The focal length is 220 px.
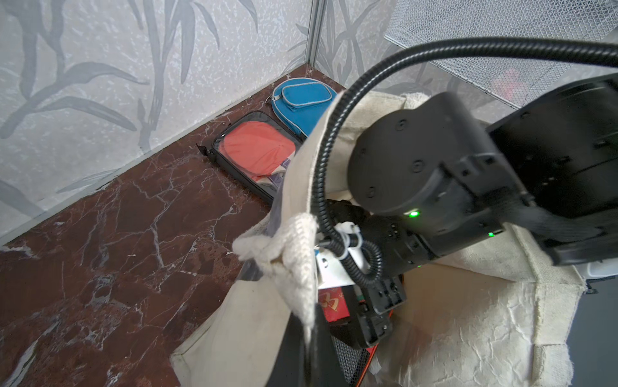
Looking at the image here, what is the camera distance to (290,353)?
6.7cm

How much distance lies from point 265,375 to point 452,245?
0.150 meters

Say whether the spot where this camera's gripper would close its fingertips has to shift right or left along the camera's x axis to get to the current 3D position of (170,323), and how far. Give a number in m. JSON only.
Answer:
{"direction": "left", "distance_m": 0.213}

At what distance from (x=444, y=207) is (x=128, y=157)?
23.36 inches

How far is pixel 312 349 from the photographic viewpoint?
69 mm

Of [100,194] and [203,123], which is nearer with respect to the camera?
[100,194]

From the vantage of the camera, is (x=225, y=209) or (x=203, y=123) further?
(x=203, y=123)

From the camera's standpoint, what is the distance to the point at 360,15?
2.093 feet

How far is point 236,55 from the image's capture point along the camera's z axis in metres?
0.559

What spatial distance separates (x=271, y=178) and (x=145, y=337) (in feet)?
1.051

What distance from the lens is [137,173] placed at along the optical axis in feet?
1.481

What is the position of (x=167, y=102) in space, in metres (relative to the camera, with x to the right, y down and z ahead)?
(-0.311, -0.187, 0.480)

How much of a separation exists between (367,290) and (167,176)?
17.94 inches

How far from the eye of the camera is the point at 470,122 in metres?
0.101

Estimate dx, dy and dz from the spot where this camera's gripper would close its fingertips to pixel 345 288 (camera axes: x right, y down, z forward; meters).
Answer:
(0.035, 0.032, 0.104)

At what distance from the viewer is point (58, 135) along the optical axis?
361 mm

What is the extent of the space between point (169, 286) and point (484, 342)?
1.427 ft

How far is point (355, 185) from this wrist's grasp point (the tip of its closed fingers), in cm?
7.3

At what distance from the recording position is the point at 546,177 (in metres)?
0.130

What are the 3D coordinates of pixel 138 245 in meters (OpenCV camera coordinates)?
(-0.300, 0.088, 0.383)

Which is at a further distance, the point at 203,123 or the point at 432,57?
the point at 203,123

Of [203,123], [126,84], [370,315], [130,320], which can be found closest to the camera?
[370,315]

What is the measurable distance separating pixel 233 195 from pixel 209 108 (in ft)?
0.872

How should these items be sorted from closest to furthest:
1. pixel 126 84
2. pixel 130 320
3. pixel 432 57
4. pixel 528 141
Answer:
pixel 432 57 < pixel 528 141 < pixel 130 320 < pixel 126 84

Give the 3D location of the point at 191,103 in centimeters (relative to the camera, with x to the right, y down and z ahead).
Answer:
(-28.4, -20.3, 52.8)

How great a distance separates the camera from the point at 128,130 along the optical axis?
445 millimetres

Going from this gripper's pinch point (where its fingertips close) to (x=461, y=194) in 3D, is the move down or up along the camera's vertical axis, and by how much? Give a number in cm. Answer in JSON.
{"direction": "up", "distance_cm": 4.9}
